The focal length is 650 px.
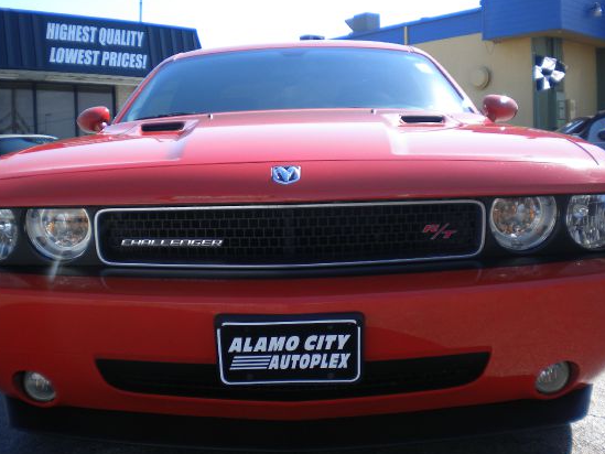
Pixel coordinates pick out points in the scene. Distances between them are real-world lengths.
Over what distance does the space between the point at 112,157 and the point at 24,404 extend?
76 cm

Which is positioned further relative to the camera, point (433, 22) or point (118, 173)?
point (433, 22)

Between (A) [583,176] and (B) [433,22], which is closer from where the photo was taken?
(A) [583,176]

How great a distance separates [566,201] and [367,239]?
1.79 feet

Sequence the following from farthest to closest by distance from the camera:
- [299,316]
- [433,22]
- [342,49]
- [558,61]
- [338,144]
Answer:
[433,22] > [558,61] > [342,49] > [338,144] > [299,316]

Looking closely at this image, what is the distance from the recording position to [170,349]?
62.8 inches

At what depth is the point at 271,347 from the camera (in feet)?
5.13

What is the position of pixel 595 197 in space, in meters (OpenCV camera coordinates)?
(0.79, -0.08, 1.78)

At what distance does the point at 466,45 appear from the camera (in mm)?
19471

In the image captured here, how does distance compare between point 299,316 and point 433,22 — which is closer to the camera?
point 299,316

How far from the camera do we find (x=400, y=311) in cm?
156

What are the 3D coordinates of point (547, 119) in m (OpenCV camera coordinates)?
(6.61, -2.90, 17.80)

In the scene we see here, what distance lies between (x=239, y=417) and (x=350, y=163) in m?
0.73

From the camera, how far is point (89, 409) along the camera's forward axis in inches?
70.6

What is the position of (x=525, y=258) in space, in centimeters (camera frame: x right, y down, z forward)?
(59, 8, 173)

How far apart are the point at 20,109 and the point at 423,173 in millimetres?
19286

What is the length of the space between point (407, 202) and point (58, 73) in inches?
706

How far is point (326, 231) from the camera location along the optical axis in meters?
1.68

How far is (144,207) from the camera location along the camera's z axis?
167cm

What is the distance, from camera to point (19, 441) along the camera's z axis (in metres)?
2.19

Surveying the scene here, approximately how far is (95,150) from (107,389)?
2.38ft

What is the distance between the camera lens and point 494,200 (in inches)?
67.6

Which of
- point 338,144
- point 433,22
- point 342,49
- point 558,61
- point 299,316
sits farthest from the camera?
point 433,22
